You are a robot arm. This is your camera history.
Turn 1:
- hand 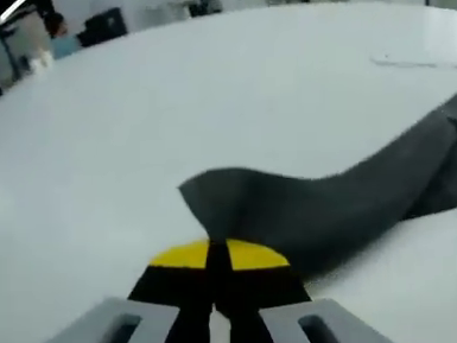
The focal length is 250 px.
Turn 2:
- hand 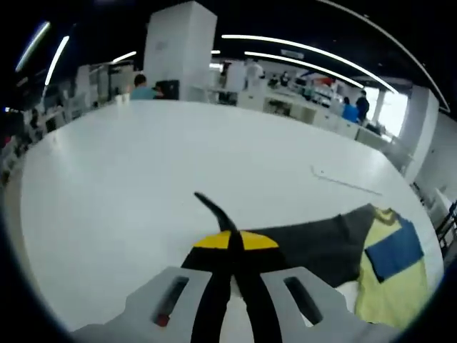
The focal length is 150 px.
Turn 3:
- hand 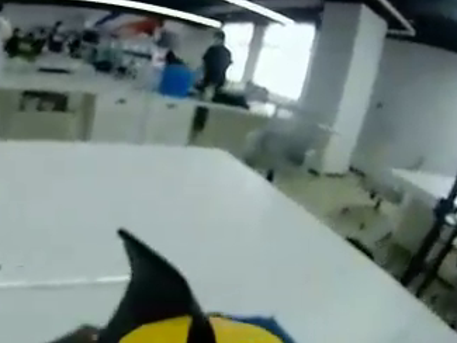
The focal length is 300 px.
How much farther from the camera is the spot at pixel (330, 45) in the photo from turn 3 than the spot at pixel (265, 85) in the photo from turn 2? 2.276 m.
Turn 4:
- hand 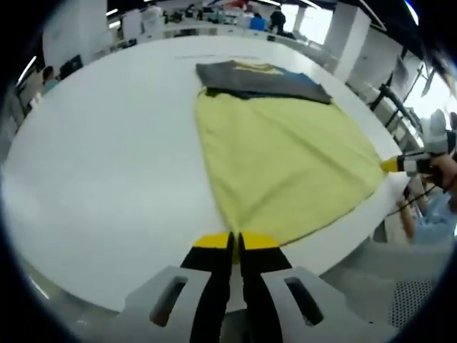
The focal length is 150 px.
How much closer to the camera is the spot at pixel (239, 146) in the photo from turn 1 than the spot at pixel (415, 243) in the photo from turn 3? 1.982 m.
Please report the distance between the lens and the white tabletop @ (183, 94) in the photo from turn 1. 0.393 m.
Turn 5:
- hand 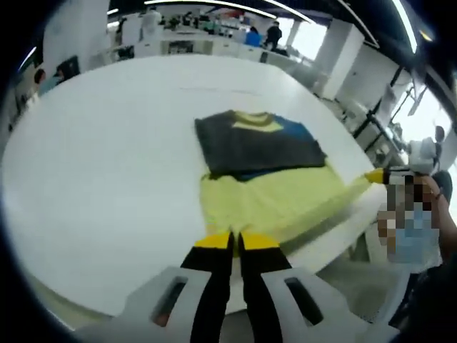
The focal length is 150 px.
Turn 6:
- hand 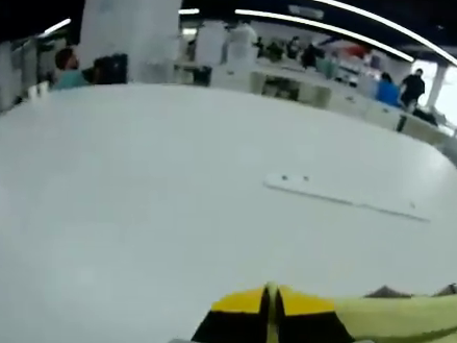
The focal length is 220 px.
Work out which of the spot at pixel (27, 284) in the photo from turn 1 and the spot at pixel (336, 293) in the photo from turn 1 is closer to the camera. The spot at pixel (336, 293) in the photo from turn 1.
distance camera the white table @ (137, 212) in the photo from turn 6 0.233 m.
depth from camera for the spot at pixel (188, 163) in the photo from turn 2 0.349 m.
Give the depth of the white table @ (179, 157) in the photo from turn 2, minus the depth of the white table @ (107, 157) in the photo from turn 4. 0.222 m.
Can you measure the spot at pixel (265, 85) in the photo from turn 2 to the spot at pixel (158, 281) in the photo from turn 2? 2.335 m.
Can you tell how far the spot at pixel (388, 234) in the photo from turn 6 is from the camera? 0.218 m.
